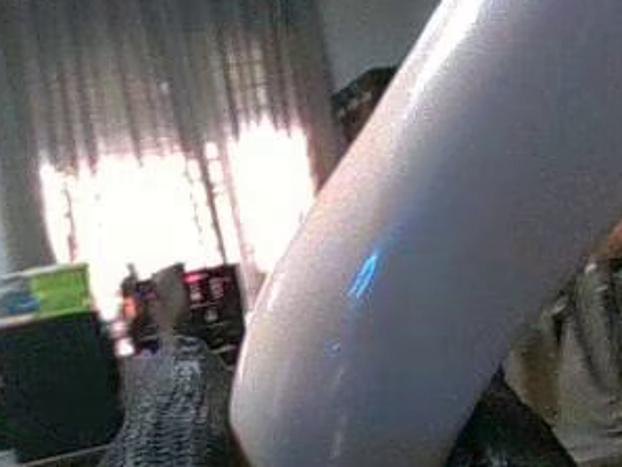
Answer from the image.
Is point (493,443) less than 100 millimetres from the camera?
yes
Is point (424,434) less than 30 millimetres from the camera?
no
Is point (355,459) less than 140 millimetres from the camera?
yes
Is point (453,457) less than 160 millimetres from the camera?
yes
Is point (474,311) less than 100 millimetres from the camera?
yes
